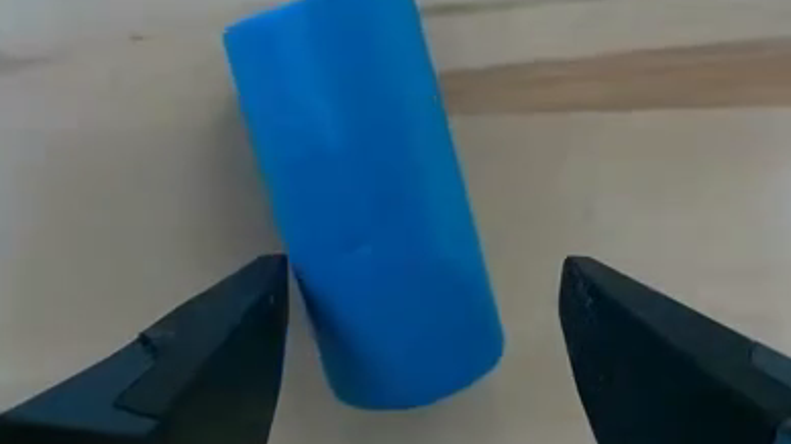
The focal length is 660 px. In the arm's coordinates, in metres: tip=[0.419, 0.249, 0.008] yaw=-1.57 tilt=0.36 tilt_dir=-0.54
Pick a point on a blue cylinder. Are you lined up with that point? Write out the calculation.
Blue cylinder: pixel (361, 190)
Where the gripper would land: (436, 290)
Error right in the picture ≈ -0.014 m
Error up in the picture ≈ 0.017 m
Picture right, in the arm's axes = (cos(yaw), sin(yaw)) = (cos(-1.57), sin(-1.57)) = (0.001, -1.000)
Picture up, in the arm's axes = (-sin(yaw), cos(yaw)) = (1.000, 0.001)
Move = error right * picture right + error up * picture up = -0.014 * (0.001, -1.000) + 0.017 * (1.000, 0.001) = (0.017, 0.014) m
Goal = tip + move = (0.419, 0.249) + (0.017, 0.014) = (0.436, 0.263) m
Distance to move = sqrt(0.017^2 + 0.014^2) = 0.022 m
Lined up (within 0.02 m)? 0.022 >= 0.02, so no
